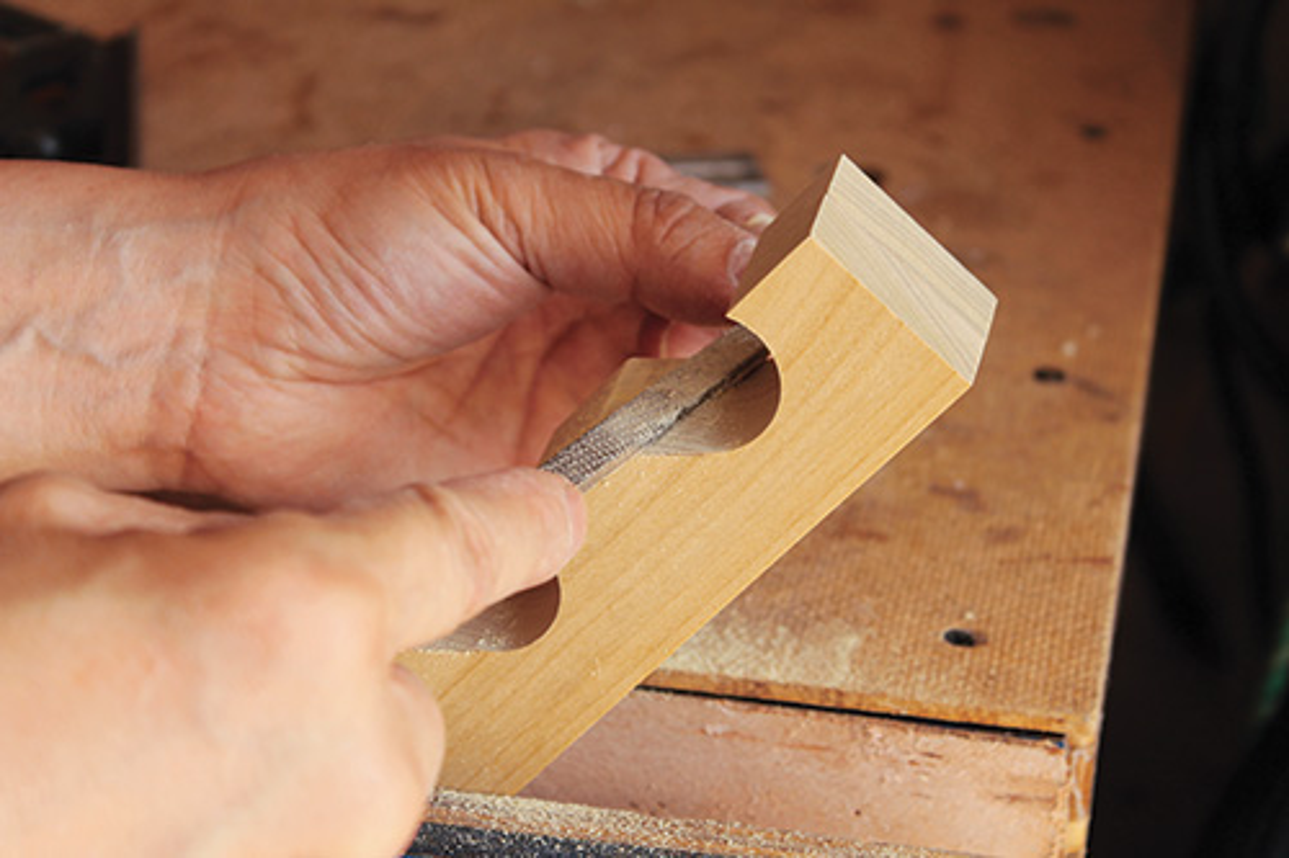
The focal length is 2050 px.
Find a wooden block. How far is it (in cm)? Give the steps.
Position in the image: (741, 501)
Endpoints: (462, 784), (931, 243)
Span in pixels = sqrt((931 - 462)**2 + (784 - 243)**2) = 716 px
Real span ~ 10.5 cm
Distance = focal length * real span / span in pixels = 2050 * 10.5 / 716 = 30.1 cm
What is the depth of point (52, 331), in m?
0.367
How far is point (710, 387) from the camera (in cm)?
30.9
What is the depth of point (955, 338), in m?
0.289
